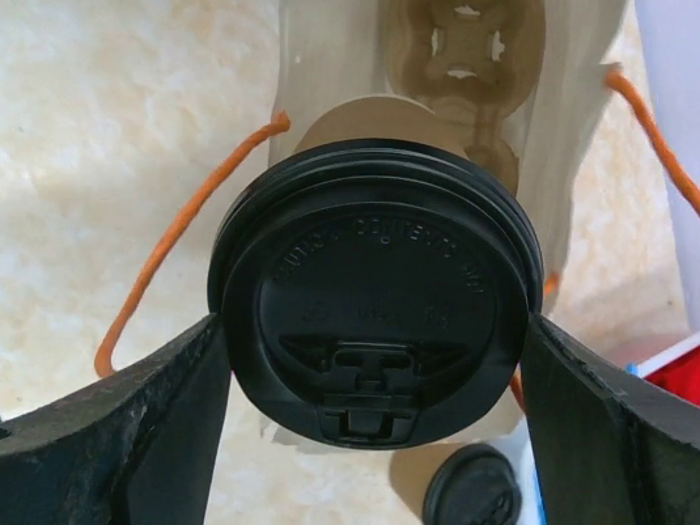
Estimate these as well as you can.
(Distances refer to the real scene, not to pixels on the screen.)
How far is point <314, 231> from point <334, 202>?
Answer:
0.9 centimeters.
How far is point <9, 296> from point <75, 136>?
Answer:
11.0 centimeters.
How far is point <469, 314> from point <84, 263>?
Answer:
32.5 centimeters.
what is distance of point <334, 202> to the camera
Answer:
12.5 centimeters.
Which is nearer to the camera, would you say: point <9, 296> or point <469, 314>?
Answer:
Point <469, 314>.
